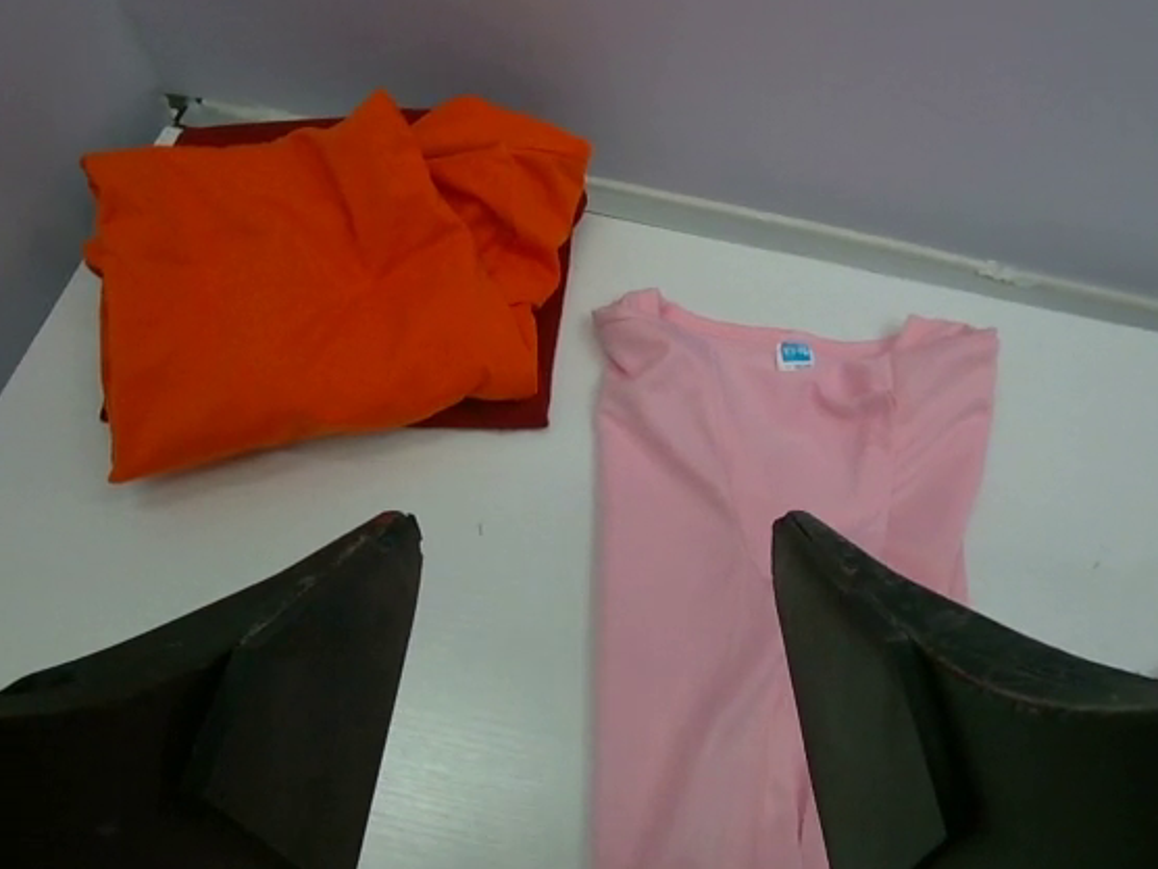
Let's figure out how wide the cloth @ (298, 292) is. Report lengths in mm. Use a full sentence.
Side to side, the width of the cloth @ (298, 292) is about 259 mm.
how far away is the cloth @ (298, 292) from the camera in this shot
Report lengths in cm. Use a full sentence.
Along the camera's viewing axis, the cloth @ (298, 292) is 43.9 cm out.
